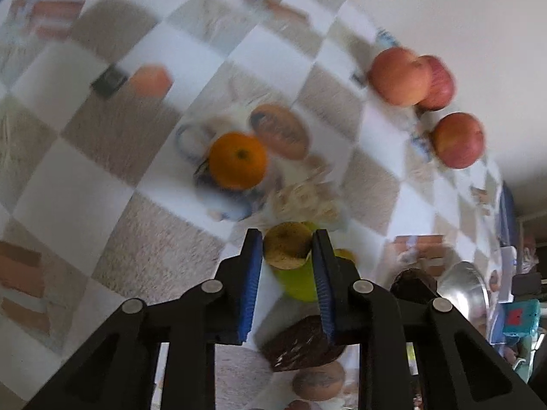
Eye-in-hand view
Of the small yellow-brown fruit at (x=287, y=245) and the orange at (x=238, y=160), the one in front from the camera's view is the small yellow-brown fruit.
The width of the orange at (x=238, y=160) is 3.8 cm.
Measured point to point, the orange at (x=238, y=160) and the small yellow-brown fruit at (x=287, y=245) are 5.9 cm apart.
